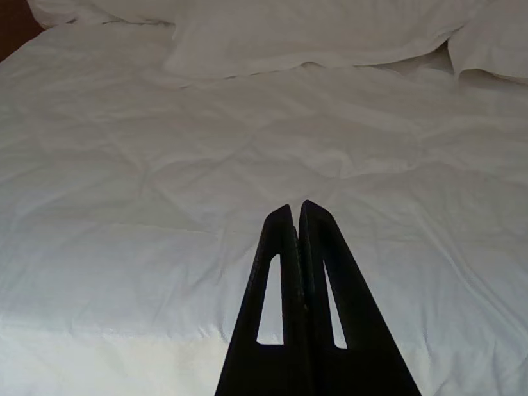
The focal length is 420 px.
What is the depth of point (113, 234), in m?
0.566
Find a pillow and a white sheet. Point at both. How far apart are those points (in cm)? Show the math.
Pillow: pixel (240, 37), depth ≈ 90.2 cm
White sheet: pixel (57, 213), depth ≈ 59.8 cm
Offset in the image plane ≈ 47.0 cm
Depth offset = 90.2 - 59.8 = 30.4 cm
Distance = √(offset in the image plane² + depth offset²) = √(47.0² + 30.4²) = 56.0 cm
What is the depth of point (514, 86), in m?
0.827
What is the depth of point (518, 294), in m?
0.482
